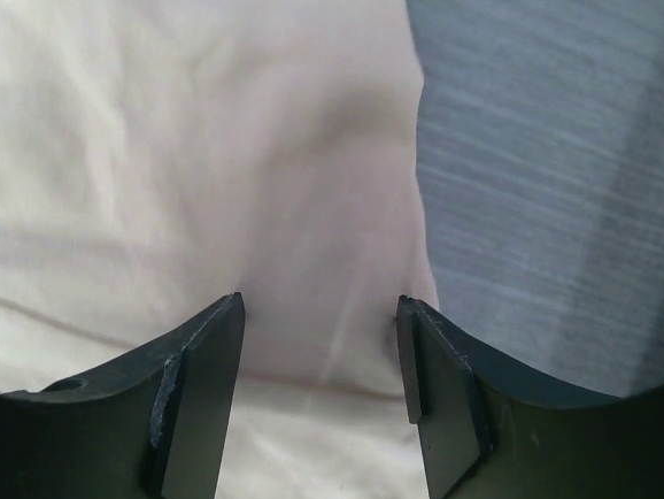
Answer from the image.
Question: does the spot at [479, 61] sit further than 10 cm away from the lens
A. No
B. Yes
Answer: B

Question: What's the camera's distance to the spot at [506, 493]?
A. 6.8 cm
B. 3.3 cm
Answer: A

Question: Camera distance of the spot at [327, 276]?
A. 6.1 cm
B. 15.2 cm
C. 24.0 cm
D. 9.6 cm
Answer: B

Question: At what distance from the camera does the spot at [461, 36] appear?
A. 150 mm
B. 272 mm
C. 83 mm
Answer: A

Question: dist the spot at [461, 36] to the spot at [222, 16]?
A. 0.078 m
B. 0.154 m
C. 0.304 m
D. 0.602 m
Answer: A

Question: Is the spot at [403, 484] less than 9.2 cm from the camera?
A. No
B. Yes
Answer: A

